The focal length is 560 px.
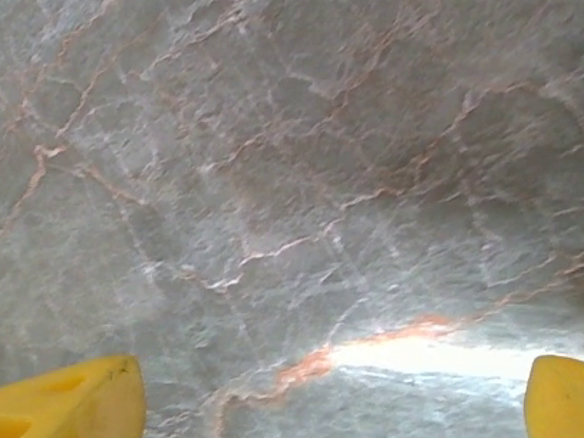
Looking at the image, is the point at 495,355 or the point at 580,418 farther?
the point at 495,355

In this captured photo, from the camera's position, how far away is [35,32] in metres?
0.169

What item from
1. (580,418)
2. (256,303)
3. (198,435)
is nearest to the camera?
(580,418)

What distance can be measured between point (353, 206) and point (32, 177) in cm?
11.5

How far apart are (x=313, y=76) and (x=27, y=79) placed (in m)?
0.102

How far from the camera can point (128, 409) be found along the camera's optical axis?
9.3 centimetres

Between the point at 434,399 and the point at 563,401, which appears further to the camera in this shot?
the point at 434,399

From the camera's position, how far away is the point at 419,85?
11.2 centimetres

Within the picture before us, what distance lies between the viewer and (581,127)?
0.098 m

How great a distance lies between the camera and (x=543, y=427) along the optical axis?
8.7cm

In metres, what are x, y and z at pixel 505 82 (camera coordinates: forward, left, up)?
(0.103, -0.041, 0.026)

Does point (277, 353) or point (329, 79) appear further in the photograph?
point (277, 353)

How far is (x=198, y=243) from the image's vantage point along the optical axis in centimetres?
15.5

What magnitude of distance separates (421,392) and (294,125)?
6.8cm

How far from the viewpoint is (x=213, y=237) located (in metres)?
0.151

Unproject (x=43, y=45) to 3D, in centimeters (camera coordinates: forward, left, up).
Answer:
(16.8, 7.4, 5.2)

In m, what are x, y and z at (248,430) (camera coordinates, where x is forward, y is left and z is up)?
(0.162, 0.012, -0.058)

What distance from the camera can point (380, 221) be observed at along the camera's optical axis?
12.4 cm

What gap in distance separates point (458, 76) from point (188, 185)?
77 mm

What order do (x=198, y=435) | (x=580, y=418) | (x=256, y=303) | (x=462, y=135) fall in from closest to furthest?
(x=580, y=418)
(x=462, y=135)
(x=256, y=303)
(x=198, y=435)

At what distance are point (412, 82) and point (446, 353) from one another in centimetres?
5.9

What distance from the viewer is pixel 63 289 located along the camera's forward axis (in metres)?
0.191

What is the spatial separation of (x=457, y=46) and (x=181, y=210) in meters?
0.085
